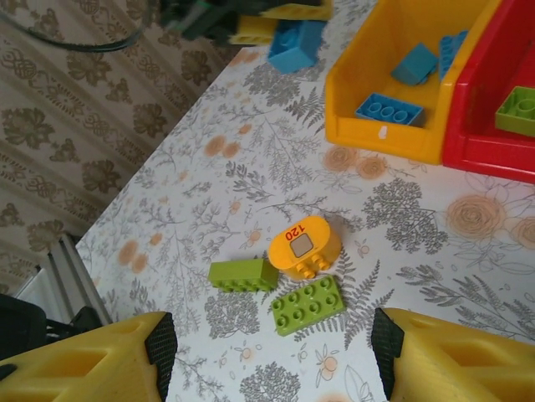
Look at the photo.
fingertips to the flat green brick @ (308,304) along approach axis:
15 centimetres
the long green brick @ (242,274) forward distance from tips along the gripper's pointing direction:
18 centimetres
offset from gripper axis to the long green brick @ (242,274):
3 centimetres to the left and 12 centimetres down
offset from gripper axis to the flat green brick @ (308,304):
3 centimetres to the right and 13 centimetres down
